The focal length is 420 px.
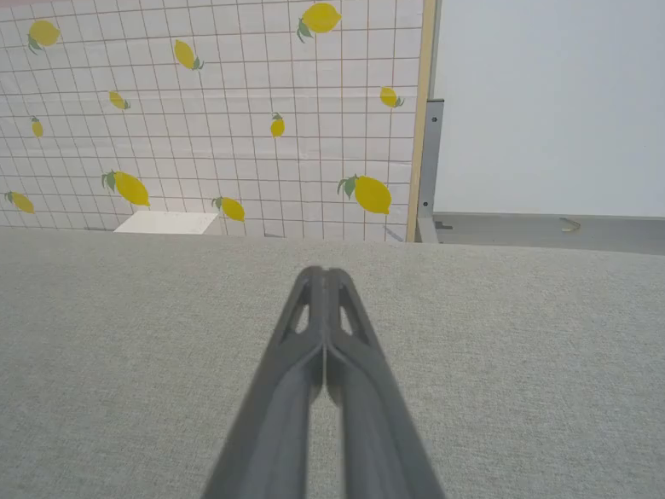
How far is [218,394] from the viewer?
27.4 cm

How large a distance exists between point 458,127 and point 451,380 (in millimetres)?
889

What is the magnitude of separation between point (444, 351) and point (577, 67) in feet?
3.059

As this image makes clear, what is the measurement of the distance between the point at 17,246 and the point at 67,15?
0.628 meters

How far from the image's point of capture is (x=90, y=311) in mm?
349

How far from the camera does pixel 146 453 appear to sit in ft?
0.781

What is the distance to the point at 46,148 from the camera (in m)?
1.001

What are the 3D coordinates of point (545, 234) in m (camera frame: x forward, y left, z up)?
(1.178, -0.580, 0.042)

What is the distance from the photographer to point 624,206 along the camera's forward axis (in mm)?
1115

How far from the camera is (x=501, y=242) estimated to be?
120.6 cm

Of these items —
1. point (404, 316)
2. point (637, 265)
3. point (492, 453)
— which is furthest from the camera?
point (637, 265)

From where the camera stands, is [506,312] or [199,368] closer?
[199,368]

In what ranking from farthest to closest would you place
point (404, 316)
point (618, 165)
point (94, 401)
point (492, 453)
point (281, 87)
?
point (618, 165) > point (281, 87) > point (404, 316) > point (94, 401) > point (492, 453)

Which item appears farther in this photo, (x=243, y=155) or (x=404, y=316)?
(x=243, y=155)

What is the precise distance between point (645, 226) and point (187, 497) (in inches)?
51.33

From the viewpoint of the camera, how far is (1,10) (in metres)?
0.828

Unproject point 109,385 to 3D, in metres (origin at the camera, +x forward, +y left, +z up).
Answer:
(0.278, 0.152, -0.093)

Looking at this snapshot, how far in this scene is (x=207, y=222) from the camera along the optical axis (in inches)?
39.72

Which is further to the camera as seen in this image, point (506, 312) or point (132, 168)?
point (132, 168)

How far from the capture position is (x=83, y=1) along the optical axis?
80.8 cm

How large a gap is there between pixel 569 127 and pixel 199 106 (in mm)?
868

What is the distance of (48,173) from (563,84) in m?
1.285

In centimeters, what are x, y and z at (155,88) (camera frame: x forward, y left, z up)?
(89.3, 38.9, 35.5)
